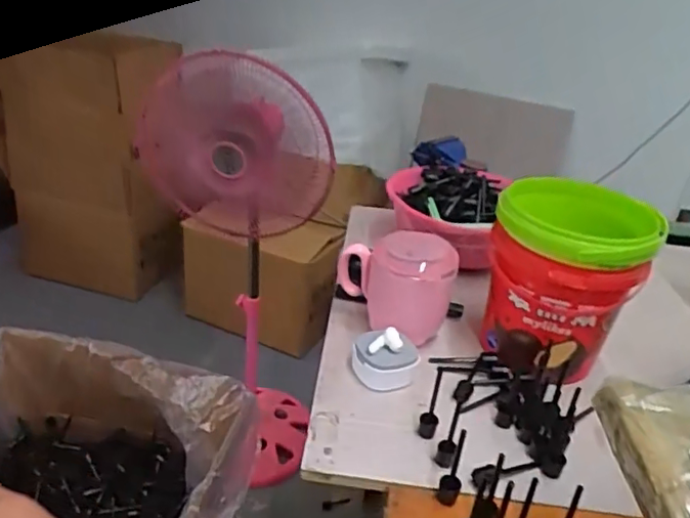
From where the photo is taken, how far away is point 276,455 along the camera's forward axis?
133.1 centimetres

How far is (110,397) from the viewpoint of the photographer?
975 millimetres

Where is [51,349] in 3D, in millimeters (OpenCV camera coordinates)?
(-472, 146, 967)

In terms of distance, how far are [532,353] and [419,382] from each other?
0.334 ft

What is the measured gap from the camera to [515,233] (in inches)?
19.57

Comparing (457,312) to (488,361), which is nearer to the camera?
(488,361)

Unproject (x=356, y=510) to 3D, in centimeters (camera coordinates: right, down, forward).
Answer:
(2.4, 52.0, 124.3)

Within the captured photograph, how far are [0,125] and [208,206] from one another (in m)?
1.126

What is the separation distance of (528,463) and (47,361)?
80.8cm

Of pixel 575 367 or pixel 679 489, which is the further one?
pixel 575 367

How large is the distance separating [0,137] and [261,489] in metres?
1.358

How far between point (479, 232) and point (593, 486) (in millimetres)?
271

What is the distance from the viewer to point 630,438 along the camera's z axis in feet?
1.002

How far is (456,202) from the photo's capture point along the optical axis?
2.277ft

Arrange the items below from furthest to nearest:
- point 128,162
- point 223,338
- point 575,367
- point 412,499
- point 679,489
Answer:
point 223,338 > point 128,162 > point 575,367 > point 412,499 > point 679,489

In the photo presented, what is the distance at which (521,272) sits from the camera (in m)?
0.500

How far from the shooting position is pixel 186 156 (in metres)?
1.064

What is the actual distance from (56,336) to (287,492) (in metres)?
0.593

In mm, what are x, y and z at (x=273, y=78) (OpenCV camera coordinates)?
(-109, -276, 917)

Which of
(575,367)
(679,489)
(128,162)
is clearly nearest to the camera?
(679,489)

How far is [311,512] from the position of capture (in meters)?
1.258

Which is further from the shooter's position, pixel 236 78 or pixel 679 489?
pixel 236 78

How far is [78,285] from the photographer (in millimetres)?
1932
